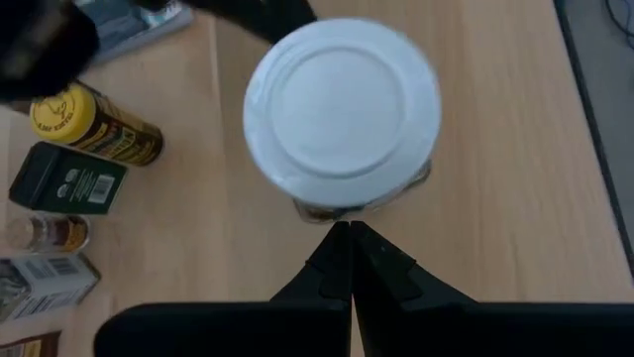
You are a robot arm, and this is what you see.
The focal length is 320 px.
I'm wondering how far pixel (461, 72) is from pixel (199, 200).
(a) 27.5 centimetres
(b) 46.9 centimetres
(a)
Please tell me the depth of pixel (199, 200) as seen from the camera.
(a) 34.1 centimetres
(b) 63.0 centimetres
(a)
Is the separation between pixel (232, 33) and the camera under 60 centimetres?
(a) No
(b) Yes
(b)
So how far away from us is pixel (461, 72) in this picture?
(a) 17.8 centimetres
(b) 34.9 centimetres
(a)
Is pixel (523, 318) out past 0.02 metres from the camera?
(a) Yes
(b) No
(a)
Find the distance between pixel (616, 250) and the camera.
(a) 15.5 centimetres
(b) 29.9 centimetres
(a)
